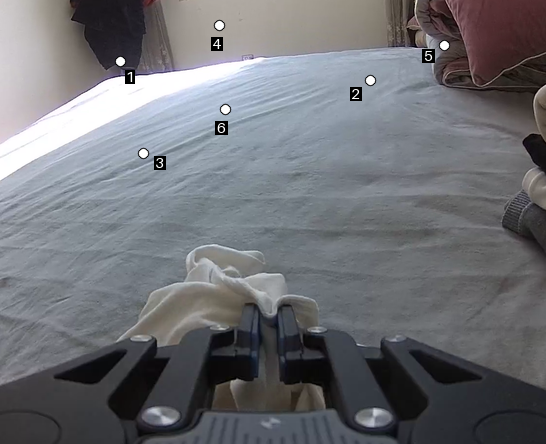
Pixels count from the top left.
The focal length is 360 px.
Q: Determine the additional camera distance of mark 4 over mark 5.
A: How much farther mark 4 is than mark 5 from the camera: 1574 millimeters.
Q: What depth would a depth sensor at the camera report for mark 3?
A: Mark 3 is at a depth of 628 millimeters.
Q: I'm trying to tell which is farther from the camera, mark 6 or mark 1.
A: Of the two, mark 6 and mark 1, the farther is mark 1.
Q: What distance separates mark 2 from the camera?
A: The distance between the lens and mark 2 is 836 millimeters.
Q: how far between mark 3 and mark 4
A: A string stretched from mark 3 to mark 4 would measure 2136 millimeters.
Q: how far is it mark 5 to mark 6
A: The Euclidean distance from mark 5 to mark 6 measures 562 millimeters.
